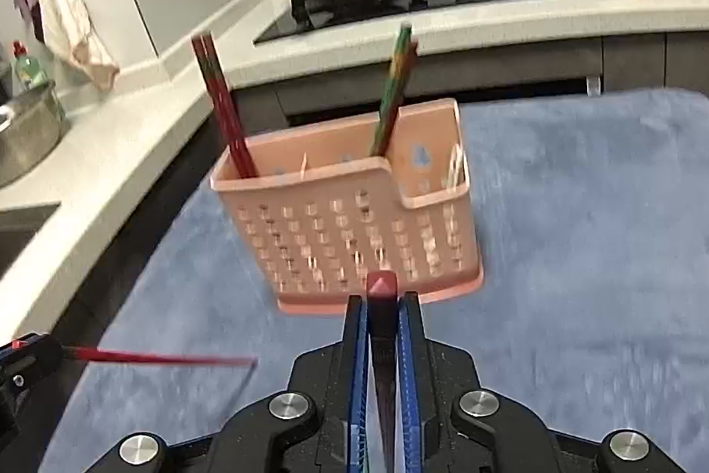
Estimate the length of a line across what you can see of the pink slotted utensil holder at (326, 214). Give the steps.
Real span ≈ 17.9 cm
Edges: (242, 236), (468, 194)
Span in pixels = sqrt((468 - 242)^2 + (236 - 194)^2) = 230 px
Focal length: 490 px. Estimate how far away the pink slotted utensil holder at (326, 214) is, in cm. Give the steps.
Depth = focal length * real span / span in pixels = 490 * 17.9 / 230 = 38.1 cm
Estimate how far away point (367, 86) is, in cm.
85.5
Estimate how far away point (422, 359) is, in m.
0.094
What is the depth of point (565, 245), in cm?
41.2
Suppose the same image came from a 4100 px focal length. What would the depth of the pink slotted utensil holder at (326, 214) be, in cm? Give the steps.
Depth = focal length * real span / span in pixels = 4100 * 17.9 / 230 = 319.1 cm
